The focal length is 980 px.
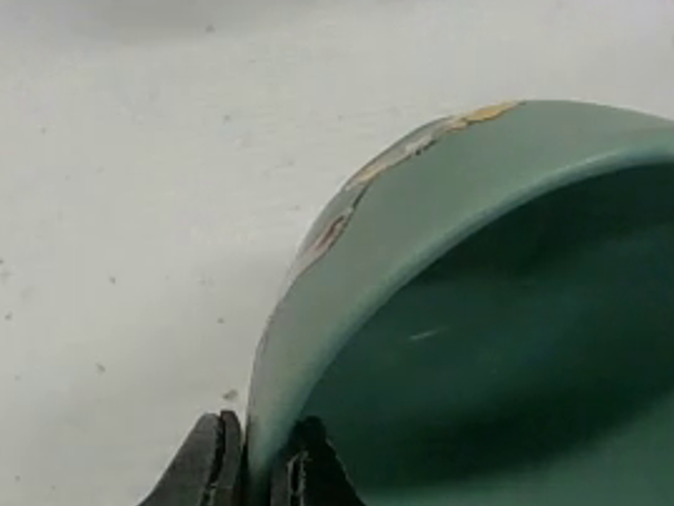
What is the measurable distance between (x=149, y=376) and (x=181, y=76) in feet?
0.295

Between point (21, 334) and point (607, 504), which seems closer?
point (607, 504)

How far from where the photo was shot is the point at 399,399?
0.173 meters

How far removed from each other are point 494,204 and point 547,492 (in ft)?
0.259

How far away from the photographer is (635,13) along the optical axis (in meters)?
0.301

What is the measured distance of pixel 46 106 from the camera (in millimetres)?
271

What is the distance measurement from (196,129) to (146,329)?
61 millimetres

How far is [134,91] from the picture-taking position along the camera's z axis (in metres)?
0.275

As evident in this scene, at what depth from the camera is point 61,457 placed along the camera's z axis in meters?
0.228

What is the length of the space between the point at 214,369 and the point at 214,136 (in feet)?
0.223

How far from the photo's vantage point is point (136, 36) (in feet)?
0.931

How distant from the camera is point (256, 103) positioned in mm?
276

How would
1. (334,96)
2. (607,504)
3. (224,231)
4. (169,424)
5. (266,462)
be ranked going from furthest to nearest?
(334,96) → (224,231) → (169,424) → (607,504) → (266,462)

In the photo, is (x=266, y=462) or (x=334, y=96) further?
(x=334, y=96)

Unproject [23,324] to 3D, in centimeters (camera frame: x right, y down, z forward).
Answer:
(-7.9, 1.8, 24.2)

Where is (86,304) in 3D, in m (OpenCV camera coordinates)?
(-0.063, 0.013, 0.246)

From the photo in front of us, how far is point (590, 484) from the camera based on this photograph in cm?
16.6

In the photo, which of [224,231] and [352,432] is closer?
[352,432]

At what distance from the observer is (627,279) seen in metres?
0.159

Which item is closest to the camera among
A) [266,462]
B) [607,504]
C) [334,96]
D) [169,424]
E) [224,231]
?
[266,462]

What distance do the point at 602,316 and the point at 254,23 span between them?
16.2 centimetres

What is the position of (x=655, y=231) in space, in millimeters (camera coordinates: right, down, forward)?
(48, -3, 151)

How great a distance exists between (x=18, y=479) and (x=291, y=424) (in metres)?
0.133
